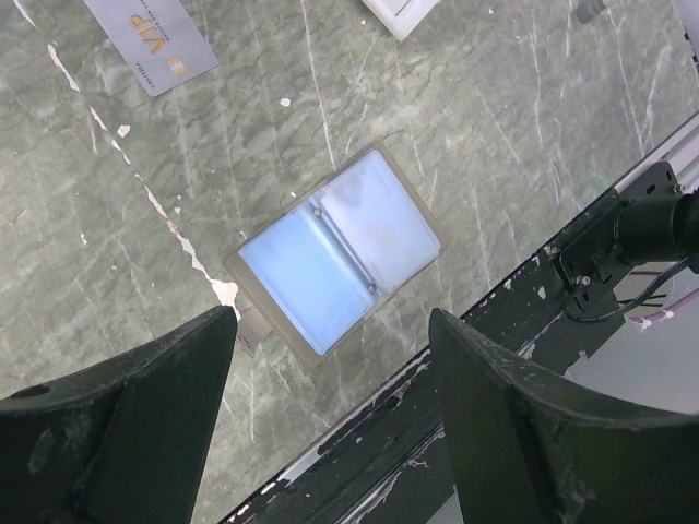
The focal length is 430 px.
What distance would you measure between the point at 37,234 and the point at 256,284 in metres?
0.135

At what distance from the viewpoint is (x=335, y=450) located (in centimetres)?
32.5

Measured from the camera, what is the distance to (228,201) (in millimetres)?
300

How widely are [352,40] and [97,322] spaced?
277 millimetres

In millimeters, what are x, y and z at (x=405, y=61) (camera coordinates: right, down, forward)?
(48, -170, 355)

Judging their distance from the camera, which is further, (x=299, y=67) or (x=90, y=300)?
(x=299, y=67)

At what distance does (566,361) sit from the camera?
410 mm

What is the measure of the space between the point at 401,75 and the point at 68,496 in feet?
1.170

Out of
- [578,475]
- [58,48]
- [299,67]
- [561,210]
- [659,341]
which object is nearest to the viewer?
[578,475]

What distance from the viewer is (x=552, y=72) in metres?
0.417

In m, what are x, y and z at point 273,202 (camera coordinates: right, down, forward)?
(-0.054, -0.045, 0.311)

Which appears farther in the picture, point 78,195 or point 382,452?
point 382,452

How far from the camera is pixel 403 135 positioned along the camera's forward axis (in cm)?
35.3

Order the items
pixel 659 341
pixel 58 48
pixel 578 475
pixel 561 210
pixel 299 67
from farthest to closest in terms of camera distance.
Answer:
pixel 659 341 → pixel 561 210 → pixel 299 67 → pixel 58 48 → pixel 578 475

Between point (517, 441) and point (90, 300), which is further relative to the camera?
point (90, 300)

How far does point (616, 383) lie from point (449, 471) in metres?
0.216

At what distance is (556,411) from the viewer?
0.220ft

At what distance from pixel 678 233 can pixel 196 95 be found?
16.34 inches

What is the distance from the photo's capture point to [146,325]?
0.914 feet

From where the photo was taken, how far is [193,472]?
0.116 metres

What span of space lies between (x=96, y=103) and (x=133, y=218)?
3.01 inches

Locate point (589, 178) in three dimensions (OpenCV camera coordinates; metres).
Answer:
(0.246, -0.088, 0.433)

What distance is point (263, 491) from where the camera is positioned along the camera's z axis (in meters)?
0.305
